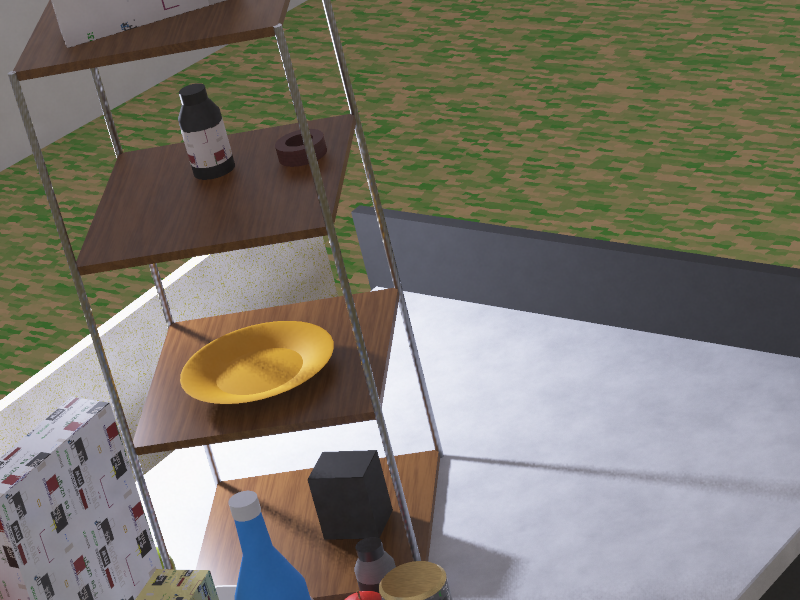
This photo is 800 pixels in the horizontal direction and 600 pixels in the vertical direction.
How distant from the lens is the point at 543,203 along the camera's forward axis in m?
5.510

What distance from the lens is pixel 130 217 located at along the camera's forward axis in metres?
2.807

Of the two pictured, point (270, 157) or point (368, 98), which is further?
point (368, 98)

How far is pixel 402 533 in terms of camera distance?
9.802 feet

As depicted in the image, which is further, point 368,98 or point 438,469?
point 368,98

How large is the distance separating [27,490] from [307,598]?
33.0cm

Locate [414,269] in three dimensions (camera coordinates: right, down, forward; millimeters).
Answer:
(20, -42, 3511)

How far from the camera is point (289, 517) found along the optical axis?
121.00 inches

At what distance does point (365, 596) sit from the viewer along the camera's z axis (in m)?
2.793

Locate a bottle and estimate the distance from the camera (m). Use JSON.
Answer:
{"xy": [204, 134], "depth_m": 2.824}

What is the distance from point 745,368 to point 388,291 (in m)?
0.474

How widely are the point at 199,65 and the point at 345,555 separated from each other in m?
3.830

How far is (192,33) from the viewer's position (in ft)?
8.544

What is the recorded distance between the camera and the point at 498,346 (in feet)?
10.994

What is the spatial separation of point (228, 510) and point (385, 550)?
250mm

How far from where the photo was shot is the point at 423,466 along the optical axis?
310.9 cm

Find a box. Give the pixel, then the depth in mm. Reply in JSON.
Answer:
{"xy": [350, 494], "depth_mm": 2966}

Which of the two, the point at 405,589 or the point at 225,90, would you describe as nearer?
the point at 405,589

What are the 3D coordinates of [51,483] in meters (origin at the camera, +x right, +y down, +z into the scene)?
(-0.374, 0.197, 2.734)
